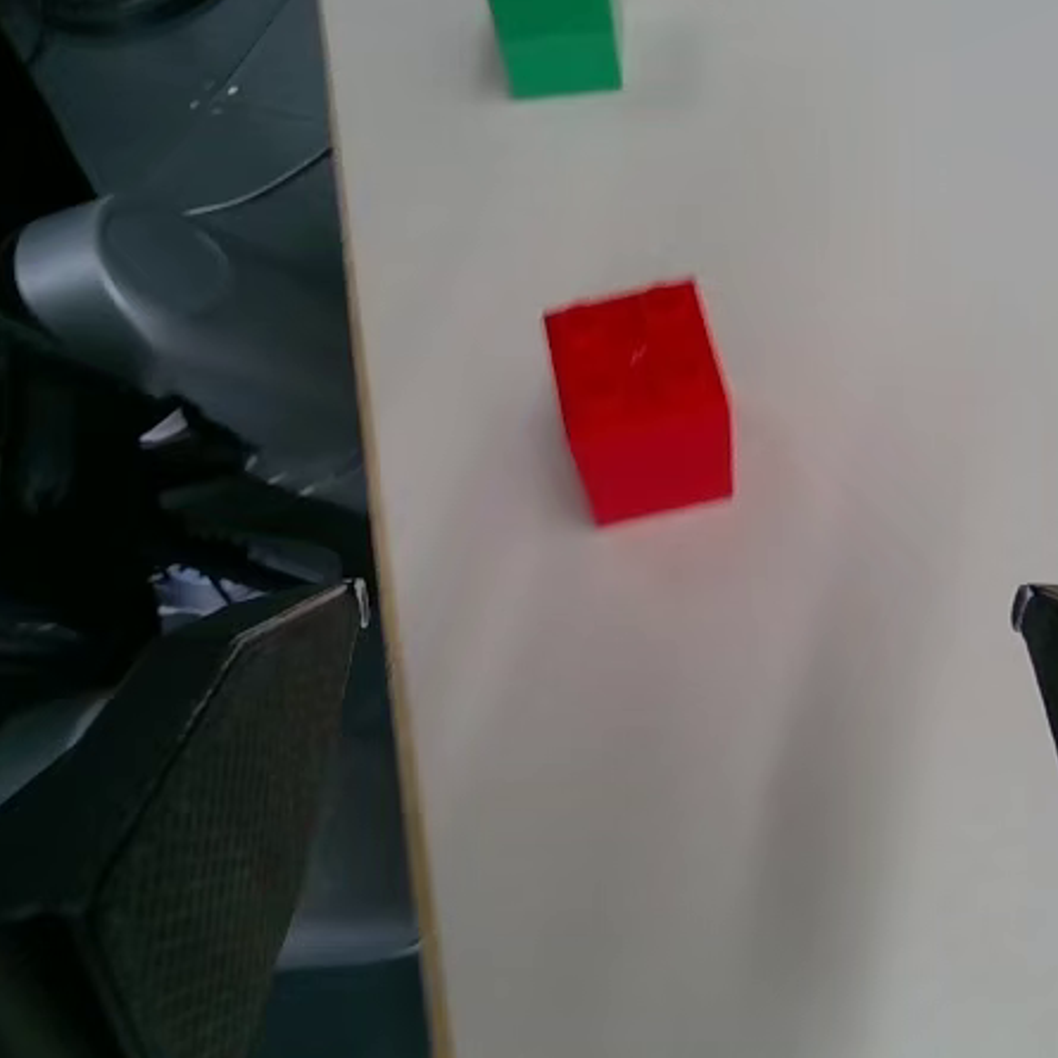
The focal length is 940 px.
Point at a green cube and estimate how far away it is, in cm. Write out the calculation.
Position in the image: (555, 34)
Edge pixels: (498, 39), (614, 27)
Size in pixels = sqrt((614 - 498)^2 + (39 - 27)^2) = 117 px
True size: about 3.1 cm
Depth = focal length * true size / size in pixels = 940 * 3.1 / 117 = 24.9 cm
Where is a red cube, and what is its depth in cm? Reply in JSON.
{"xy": [640, 402], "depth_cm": 17.2}
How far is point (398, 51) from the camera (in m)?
0.280
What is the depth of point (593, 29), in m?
0.241
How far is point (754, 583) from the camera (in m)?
0.193
